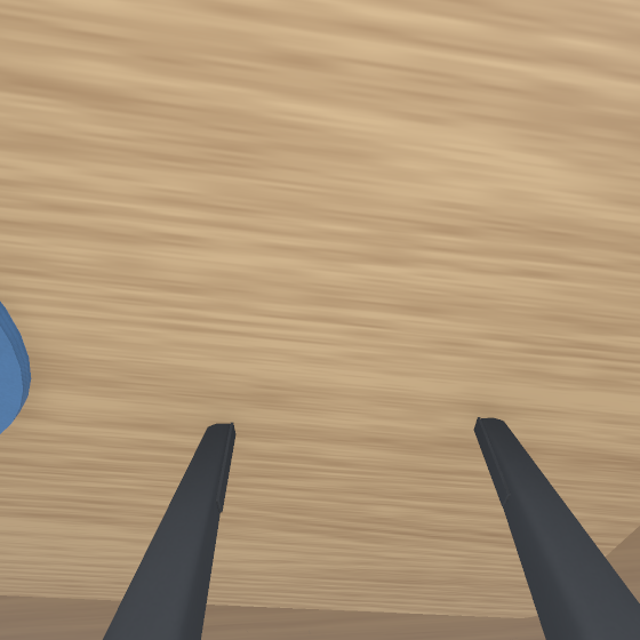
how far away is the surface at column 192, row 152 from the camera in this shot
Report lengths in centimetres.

8.1 centimetres

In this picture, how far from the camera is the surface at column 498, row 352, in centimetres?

11.2 centimetres

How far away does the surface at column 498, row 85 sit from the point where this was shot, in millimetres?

75 millimetres

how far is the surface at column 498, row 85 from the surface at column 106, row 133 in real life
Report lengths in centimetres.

7.1 centimetres

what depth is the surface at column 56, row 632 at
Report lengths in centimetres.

22.5 centimetres

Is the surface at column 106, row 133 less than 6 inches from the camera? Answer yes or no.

yes

